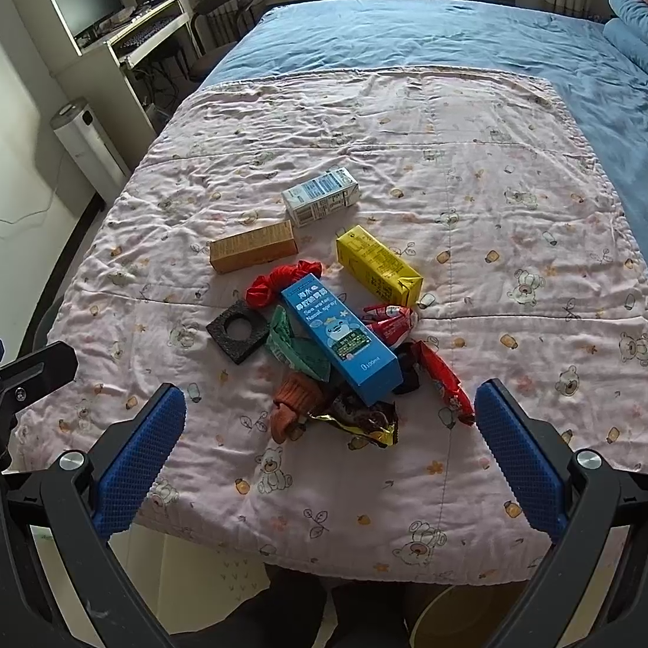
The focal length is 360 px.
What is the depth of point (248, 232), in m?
0.513
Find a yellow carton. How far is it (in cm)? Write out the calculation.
Pixel: (374, 263)
Endpoints: (339, 237), (416, 299)
Size in the image = √((416 - 339)² + (299 - 237)²) = 99 px
True size ≈ 12.6 cm
Depth = focal length · true size / size in the image = 360 · 12.6 / 99 = 45.8 cm
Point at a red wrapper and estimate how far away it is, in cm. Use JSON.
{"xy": [456, 399], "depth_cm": 35.4}
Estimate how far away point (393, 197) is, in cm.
56.6
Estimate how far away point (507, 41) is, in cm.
91.8
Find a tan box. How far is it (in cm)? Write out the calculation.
Pixel: (263, 245)
Endpoints: (209, 260), (294, 236)
Size in the image = √((294 - 209)² + (260 - 236)²) = 88 px
True size ≈ 12.6 cm
Depth = focal length · true size / size in the image = 360 · 12.6 / 88 = 51.5 cm
